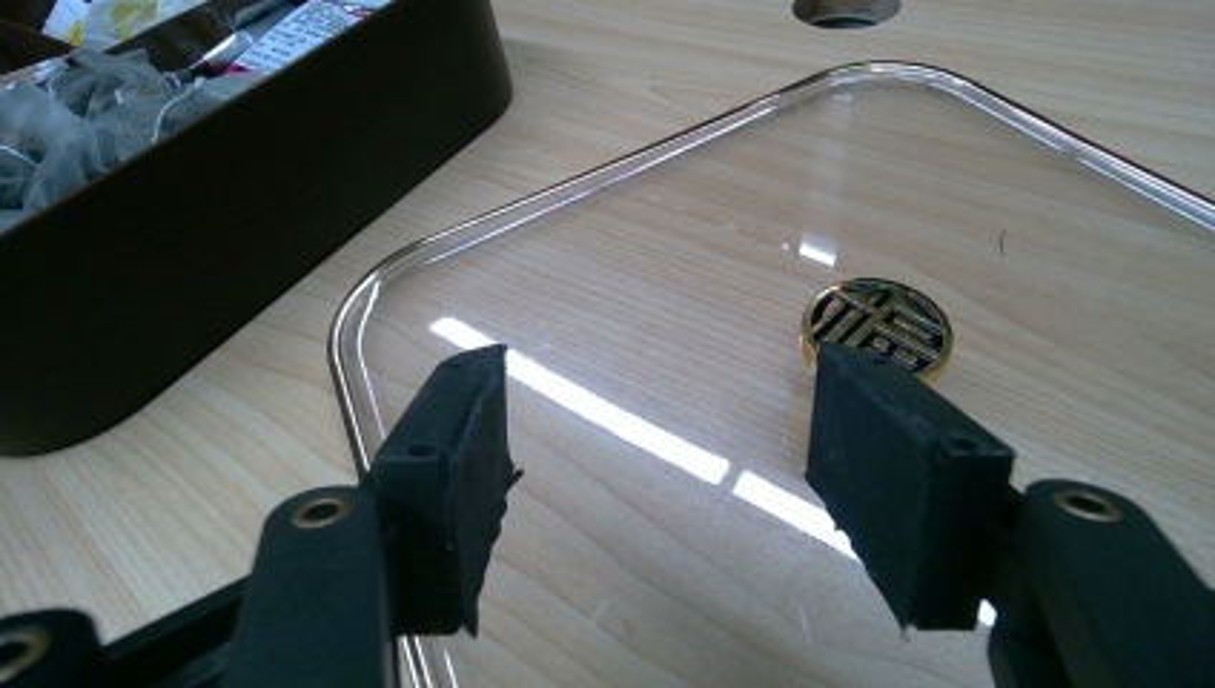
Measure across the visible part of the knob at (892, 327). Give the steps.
Real span ~ 3.3 cm
Opposite edges: (802, 314), (952, 336)
Apparent span = sqrt((952 - 802)**2 + (336 - 314)**2) = 152 px
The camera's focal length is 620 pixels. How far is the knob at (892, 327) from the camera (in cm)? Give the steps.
Depth = focal length * real span / apparent span = 620 * 3.3 / 152 = 13.5 cm
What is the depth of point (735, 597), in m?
0.138
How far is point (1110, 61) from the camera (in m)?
0.245
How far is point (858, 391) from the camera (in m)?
0.084
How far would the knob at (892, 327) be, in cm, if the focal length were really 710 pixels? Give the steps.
Depth = focal length * real span / apparent span = 710 * 3.3 / 152 = 15.4 cm
